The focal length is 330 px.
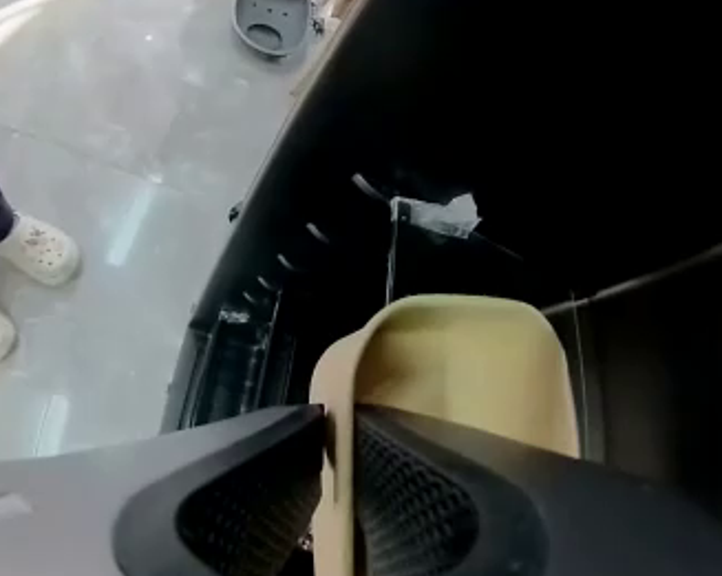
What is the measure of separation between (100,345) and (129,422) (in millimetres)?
165

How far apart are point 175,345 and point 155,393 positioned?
0.356 feet

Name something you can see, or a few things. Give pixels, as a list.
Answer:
- container (464,376)

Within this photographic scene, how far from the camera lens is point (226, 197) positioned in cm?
79.6

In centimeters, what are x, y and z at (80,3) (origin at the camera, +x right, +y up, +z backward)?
(-94.7, 93.0, -66.1)

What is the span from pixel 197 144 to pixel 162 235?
28.2 centimetres

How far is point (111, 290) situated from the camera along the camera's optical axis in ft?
1.986

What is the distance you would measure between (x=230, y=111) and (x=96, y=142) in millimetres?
389

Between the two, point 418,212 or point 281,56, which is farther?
point 281,56

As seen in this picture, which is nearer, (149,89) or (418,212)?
(418,212)

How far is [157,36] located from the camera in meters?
0.785

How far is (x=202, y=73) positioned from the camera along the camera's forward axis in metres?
0.837

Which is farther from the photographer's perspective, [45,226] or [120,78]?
[120,78]

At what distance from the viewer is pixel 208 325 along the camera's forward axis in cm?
56.1

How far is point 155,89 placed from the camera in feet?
2.467

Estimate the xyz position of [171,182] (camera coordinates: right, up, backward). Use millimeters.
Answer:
(-472, 255, -727)

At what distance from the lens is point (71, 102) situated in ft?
2.039

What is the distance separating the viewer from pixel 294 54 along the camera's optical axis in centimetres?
103.3
